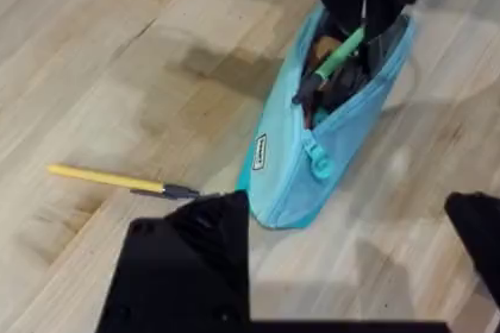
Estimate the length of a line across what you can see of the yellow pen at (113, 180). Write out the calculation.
Actual size ~ 14.5 cm
Endpoints: (49, 169), (199, 196)
Size in pixels = sqrt((199 - 49)**2 + (196 - 169)**2) = 152 px
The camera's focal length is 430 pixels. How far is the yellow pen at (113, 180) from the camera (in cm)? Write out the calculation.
Depth = focal length * actual size / size in pixels = 430 * 14.5 / 152 = 41.0 cm
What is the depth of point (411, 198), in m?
0.42
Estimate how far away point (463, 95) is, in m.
0.46
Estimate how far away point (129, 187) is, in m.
0.41
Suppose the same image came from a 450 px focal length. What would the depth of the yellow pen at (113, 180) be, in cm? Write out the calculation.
Depth = focal length * actual size / size in pixels = 450 * 14.5 / 152 = 42.9 cm
